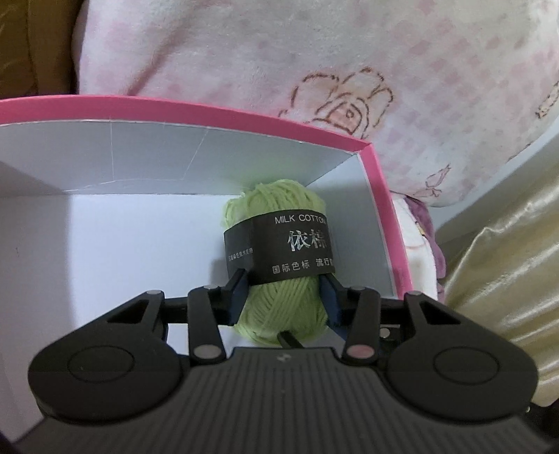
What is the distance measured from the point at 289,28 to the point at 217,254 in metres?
0.166

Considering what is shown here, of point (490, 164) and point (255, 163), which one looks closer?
point (255, 163)

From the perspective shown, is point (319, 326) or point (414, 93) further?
point (414, 93)

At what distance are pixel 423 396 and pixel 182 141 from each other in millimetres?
144

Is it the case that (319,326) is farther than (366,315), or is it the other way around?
(319,326)

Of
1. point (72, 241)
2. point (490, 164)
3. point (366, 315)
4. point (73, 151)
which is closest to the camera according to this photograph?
point (366, 315)

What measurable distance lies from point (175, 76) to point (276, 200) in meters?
0.095

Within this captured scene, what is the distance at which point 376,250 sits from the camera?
168 millimetres

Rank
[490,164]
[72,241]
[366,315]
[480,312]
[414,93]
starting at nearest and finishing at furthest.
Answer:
[366,315], [72,241], [414,93], [490,164], [480,312]

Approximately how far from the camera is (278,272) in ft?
0.460

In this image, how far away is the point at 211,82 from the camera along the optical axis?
0.134 metres

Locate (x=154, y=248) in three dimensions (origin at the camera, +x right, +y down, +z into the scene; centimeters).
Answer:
(-9.5, 2.4, 17.6)

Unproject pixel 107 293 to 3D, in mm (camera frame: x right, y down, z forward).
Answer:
(-123, 55, 148)

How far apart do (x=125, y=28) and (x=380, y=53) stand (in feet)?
0.512

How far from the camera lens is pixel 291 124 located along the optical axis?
0.137 meters

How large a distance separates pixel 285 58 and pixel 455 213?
0.793m

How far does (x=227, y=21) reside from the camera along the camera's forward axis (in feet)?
0.333

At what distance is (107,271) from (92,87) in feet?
0.409

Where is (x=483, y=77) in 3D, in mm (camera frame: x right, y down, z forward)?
(184, -127, 159)

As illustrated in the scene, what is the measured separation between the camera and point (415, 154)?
0.257 m

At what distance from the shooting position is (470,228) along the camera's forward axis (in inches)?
24.81

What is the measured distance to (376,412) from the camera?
40 mm

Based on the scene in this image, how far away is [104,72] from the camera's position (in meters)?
0.104
